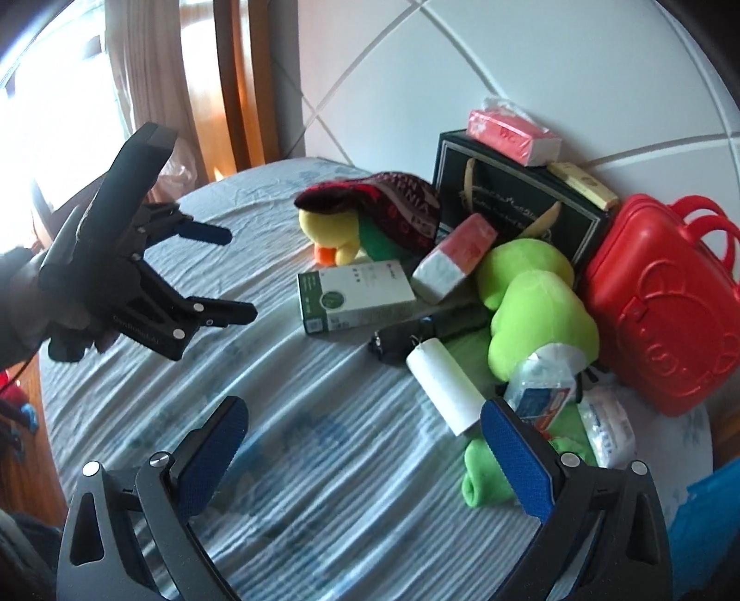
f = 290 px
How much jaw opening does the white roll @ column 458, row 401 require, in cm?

I'd say 4.3 centimetres.

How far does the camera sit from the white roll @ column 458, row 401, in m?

It's about 0.259 metres away.

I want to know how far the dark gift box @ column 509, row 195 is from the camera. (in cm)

Roughly 34.6 centimetres.

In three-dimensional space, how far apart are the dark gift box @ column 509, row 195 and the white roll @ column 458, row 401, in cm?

About 29.5 centimetres apart.

